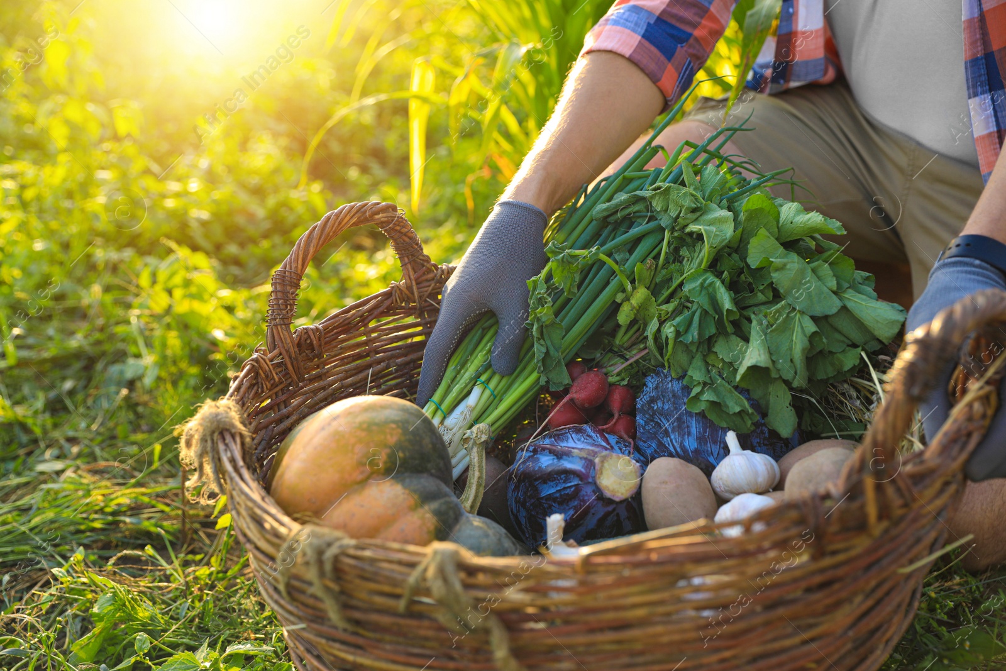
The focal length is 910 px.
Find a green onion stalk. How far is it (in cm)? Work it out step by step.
Position in the image: (590, 298)
Opposite edges: (445, 437), (740, 126)
Size in the image = √((740 - 445)² + (437 - 126)²) = 429 px
Physical size ≈ 36.3 cm
Depth = focal length · physical size / size in the image = 910 · 36.3 / 429 = 77.0 cm
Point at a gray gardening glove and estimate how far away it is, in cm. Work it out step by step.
Position in the image: (489, 291)
Opposite edges: (420, 405), (531, 206)
Size in the image = √((531 - 420)² + (405 - 206)²) = 228 px
Physical size ≈ 19.3 cm
Depth = focal length · physical size / size in the image = 910 · 19.3 / 228 = 77.0 cm
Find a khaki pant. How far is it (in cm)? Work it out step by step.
Position in the image: (856, 172)
Opposite edges: (703, 97), (957, 232)
Size in the image = √((957 - 703)² + (232 - 97)²) = 288 px
Physical size ≈ 28.7 cm
Depth = focal length · physical size / size in the image = 910 · 28.7 / 288 = 90.7 cm
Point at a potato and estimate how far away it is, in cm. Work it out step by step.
Position in the image: (807, 453)
Opposite edges: (779, 469), (853, 441)
Size in the image = √((853 - 779)² + (469 - 441)²) = 79 px
Physical size ≈ 6.0 cm
Depth = focal length · physical size / size in the image = 910 · 6.0 / 79 = 69.1 cm
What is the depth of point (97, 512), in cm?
89.2
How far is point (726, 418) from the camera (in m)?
0.706
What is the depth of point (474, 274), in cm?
76.5
